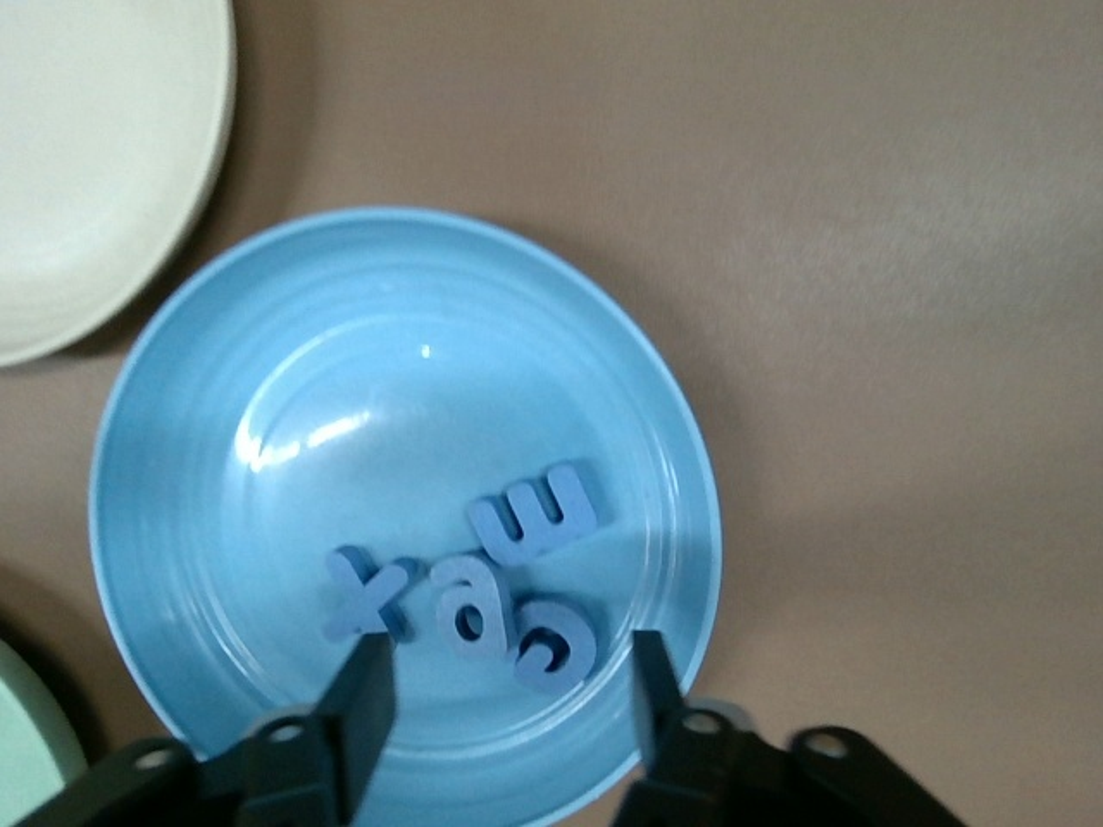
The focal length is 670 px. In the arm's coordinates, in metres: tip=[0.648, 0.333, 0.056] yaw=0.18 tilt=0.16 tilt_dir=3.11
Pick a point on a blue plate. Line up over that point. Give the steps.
Blue plate: at (369, 369)
Going straight down, the gripper lands at: (545, 585)
Offset right in the picture ~ -0.057 m
Offset up in the picture ~ 0.071 m
Picture right, in the arm's axes = (cos(yaw), sin(yaw)) = (cos(0.18), sin(0.18)) = (0.984, 0.179)
Picture up, in the arm's axes = (-sin(yaw), cos(yaw)) = (-0.179, 0.984)
Move = offset right * picture right + offset up * picture up = -0.057 * (0.984, 0.179) + 0.071 * (-0.179, 0.984) = (-0.069, 0.060) m
Target = tip + move = (0.648, 0.333) + (-0.069, 0.060) = (0.579, 0.393) m
Distance to move = sqrt((-0.069)**2 + 0.060**2) = 0.091 m
Lined up before moving (within 0.02 m)? 0.091 >= 0.02, so no
